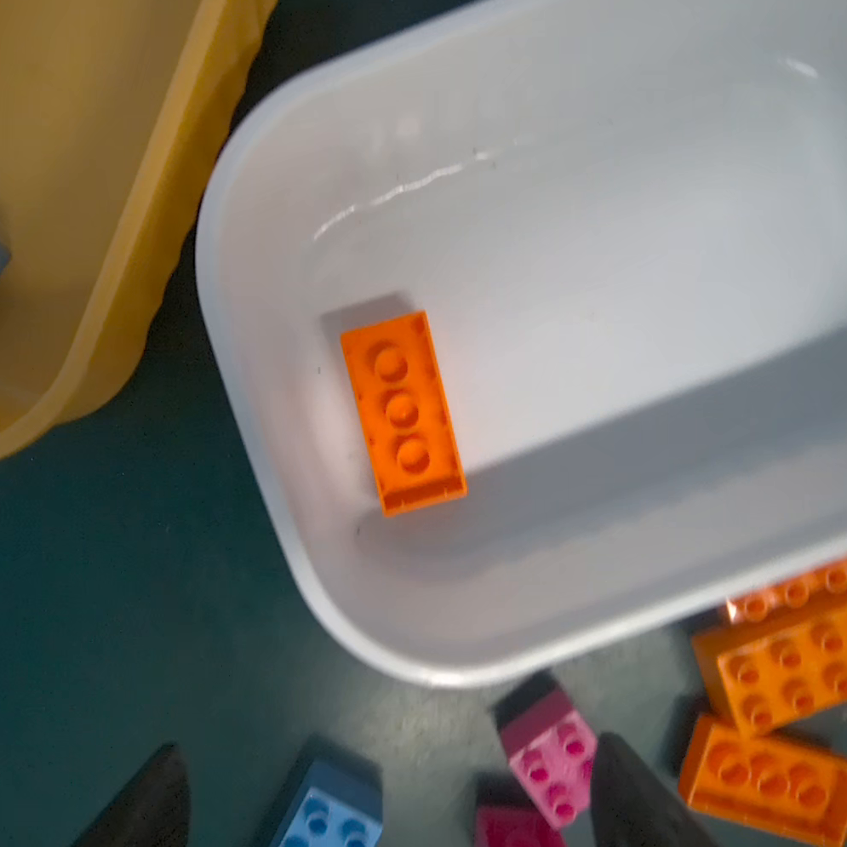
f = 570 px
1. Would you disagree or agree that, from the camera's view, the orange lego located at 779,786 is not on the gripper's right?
Disagree
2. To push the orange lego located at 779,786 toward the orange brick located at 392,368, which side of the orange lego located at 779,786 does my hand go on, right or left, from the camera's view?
Right
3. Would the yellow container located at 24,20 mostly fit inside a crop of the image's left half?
Yes
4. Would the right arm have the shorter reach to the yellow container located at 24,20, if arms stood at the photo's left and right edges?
No
